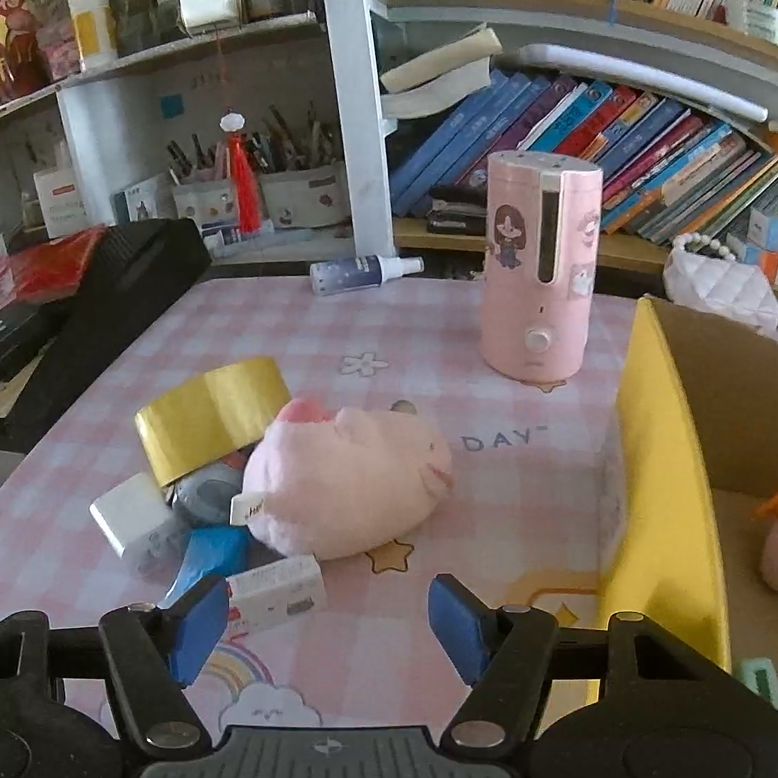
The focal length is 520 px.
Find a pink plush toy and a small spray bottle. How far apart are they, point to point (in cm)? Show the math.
Pink plush toy: pixel (329, 486), depth ~ 22.6 cm
Small spray bottle: pixel (337, 276), depth ~ 50.4 cm
Offset across the image ~ 19.8 cm
Depth offset = 50.4 - 22.6 = 27.8 cm
Distance = sqrt(offset across the image**2 + depth offset**2) = sqrt(19.8**2 + 27.8**2) = 34.1 cm
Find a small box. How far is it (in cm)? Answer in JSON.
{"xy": [275, 593], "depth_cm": 23.0}
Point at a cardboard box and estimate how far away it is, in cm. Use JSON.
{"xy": [723, 411], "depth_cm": 23.1}
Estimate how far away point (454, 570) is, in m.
0.257
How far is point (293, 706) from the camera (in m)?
0.212
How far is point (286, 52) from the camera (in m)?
0.614
